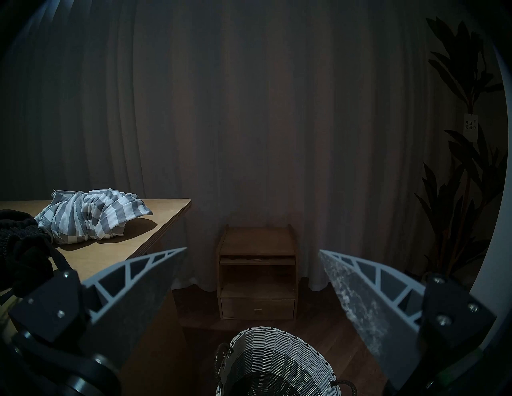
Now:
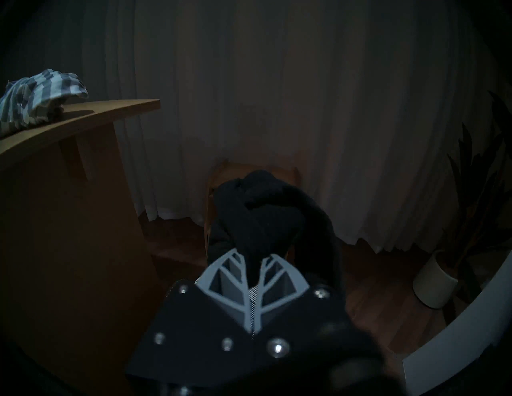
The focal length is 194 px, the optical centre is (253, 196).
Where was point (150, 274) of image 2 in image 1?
[182, 344]
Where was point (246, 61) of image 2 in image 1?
[238, 146]
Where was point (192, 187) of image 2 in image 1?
[198, 255]
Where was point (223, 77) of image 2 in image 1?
[220, 159]
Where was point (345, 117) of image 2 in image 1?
[323, 180]
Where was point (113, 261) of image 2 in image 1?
[162, 337]
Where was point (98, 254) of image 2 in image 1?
[154, 333]
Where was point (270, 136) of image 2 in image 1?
[264, 202]
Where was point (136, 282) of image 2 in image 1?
[175, 353]
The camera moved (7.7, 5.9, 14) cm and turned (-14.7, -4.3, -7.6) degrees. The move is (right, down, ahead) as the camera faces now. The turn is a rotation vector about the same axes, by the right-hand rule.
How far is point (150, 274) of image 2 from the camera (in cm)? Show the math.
Match in image 1: (182, 344)
Lens distortion: too large to triangulate
Depth ≈ 58.1 cm
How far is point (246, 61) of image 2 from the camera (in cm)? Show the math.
Match in image 1: (238, 146)
Lens distortion: too large to triangulate
Depth ≈ 79.5 cm
